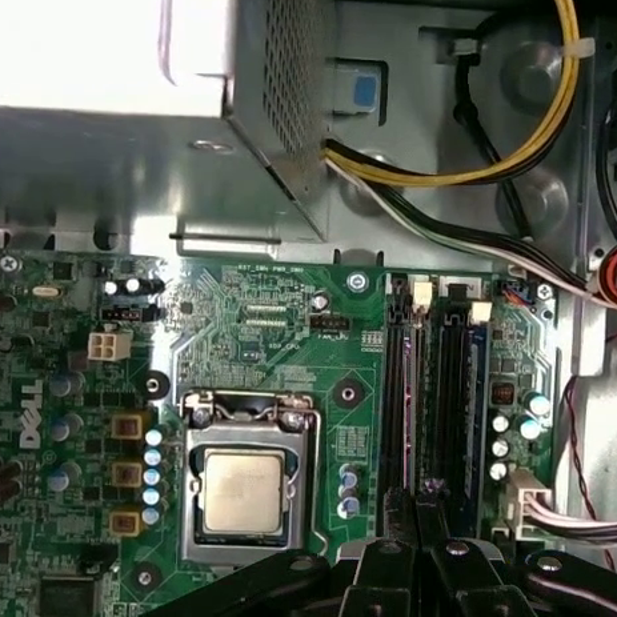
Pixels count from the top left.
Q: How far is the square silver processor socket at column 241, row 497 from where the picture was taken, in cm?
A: Maybe 19.8 cm.
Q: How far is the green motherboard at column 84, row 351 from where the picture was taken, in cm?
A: Maybe 19.8 cm.
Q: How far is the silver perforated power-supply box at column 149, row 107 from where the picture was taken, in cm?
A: Maybe 6.2 cm.
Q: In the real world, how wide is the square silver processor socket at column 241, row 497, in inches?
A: The square silver processor socket at column 241, row 497: about 1.2 in.
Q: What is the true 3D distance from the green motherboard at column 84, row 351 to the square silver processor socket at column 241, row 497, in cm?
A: That's roughly 8.1 cm.
